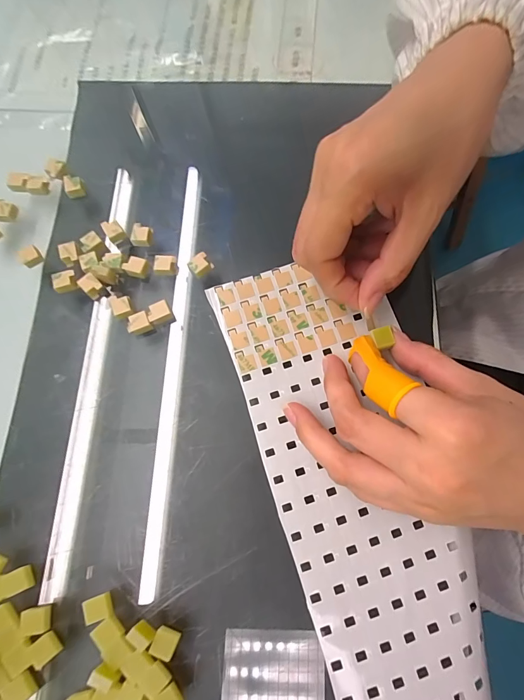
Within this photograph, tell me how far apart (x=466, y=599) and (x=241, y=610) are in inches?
94.80

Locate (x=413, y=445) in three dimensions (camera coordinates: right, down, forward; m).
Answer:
(0.063, 0.041, 0.135)

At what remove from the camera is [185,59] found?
0.973 ft

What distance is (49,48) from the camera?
31.0cm

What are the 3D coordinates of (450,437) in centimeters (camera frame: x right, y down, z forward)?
(7.3, 3.4, 12.3)

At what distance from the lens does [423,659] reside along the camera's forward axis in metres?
0.135

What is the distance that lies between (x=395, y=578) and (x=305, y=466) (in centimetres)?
6.8

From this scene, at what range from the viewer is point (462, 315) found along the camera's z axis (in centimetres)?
37.5

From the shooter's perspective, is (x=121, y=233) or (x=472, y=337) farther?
(x=472, y=337)

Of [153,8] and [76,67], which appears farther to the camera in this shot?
[153,8]

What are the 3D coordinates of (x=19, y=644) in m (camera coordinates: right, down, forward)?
(-0.109, 0.136, 0.158)

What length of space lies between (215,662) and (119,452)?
1.646 meters

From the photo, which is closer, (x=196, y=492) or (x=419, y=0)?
(x=419, y=0)

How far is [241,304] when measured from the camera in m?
0.215

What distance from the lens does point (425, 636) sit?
138 mm

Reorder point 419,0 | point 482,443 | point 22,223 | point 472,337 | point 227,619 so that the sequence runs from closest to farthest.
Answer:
point 482,443 → point 419,0 → point 22,223 → point 472,337 → point 227,619

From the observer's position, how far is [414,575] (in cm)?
14.8

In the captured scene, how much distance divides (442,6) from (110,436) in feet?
3.210

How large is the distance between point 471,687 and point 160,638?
0.144 metres

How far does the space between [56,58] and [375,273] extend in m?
0.298

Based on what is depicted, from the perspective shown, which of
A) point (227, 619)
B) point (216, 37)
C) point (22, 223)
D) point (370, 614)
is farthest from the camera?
point (227, 619)

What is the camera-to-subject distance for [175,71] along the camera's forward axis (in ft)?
0.964

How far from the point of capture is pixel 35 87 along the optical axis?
30.3 centimetres
